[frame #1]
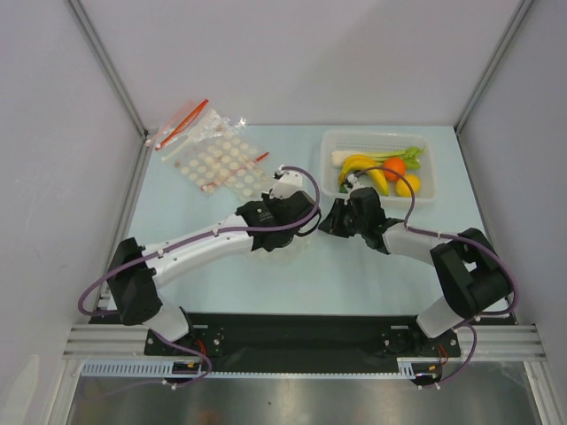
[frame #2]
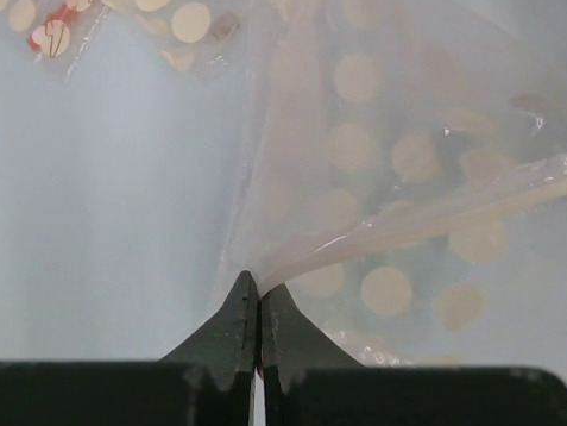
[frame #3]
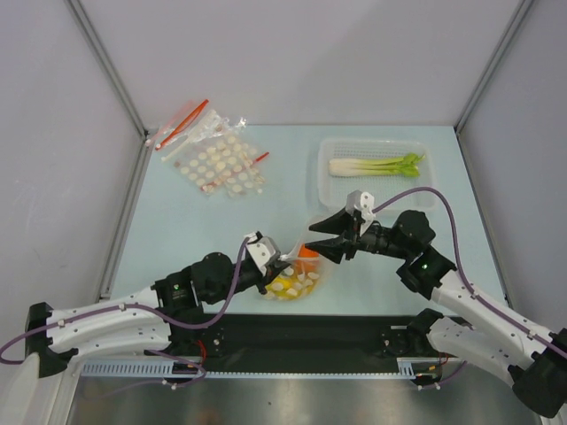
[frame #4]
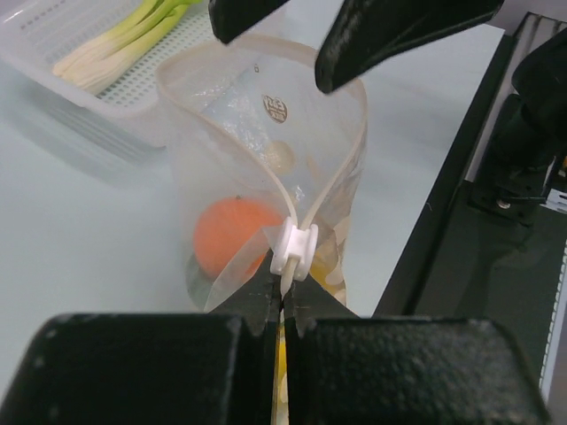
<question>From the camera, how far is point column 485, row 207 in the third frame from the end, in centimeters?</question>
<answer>roughly 27.3cm</answer>
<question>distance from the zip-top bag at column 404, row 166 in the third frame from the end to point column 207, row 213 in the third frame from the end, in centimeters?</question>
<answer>roughly 14.0cm</answer>
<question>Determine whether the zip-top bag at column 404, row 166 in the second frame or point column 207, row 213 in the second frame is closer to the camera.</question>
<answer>the zip-top bag at column 404, row 166 in the second frame</answer>
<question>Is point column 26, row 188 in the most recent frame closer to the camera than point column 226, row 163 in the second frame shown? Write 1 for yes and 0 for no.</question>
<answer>0</answer>
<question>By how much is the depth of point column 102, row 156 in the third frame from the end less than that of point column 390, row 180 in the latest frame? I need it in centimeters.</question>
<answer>5.6cm</answer>
